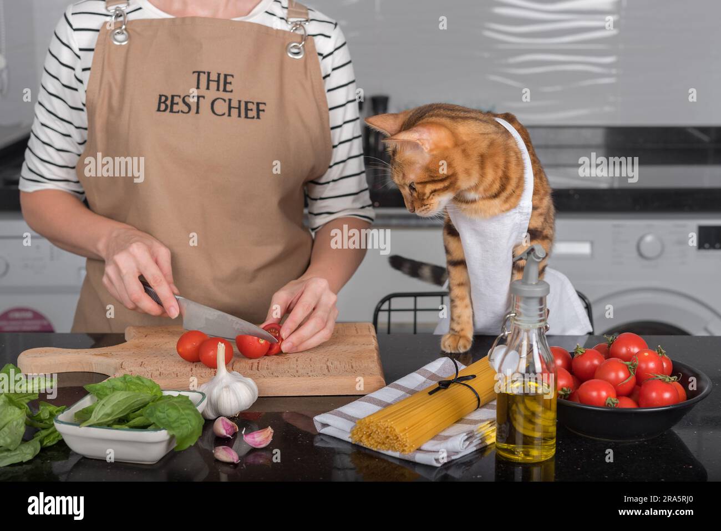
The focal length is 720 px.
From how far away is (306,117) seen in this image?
1.54 m

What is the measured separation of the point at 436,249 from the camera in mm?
2504

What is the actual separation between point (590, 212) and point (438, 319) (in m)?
0.65

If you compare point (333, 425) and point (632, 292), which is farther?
point (632, 292)

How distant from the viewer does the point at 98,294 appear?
61.3 inches

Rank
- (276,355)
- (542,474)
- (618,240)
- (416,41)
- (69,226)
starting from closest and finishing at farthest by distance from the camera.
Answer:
(542,474) < (276,355) < (69,226) < (618,240) < (416,41)

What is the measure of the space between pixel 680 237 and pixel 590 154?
2.17ft

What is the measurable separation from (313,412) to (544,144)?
90.3 inches

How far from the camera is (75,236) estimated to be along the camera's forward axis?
1445 millimetres

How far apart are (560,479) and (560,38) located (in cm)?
252

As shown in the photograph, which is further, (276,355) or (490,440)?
(276,355)

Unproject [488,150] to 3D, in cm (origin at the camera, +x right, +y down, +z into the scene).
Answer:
(21, -19, 120)

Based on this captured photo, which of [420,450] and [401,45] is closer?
[420,450]

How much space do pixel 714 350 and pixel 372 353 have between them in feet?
2.08

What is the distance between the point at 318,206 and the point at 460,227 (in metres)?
0.51

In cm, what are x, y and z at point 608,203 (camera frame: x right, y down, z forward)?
(86, -21, 250)

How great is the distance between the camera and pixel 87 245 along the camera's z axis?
4.70 ft

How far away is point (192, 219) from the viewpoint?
1.47m

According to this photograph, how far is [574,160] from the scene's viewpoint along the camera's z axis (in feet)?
9.85

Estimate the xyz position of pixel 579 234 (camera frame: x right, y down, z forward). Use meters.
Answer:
(0.76, -0.11, 2.50)

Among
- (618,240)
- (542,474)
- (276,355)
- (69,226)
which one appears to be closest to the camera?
(542,474)

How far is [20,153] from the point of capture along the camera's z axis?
296cm

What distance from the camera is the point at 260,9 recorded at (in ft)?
5.02
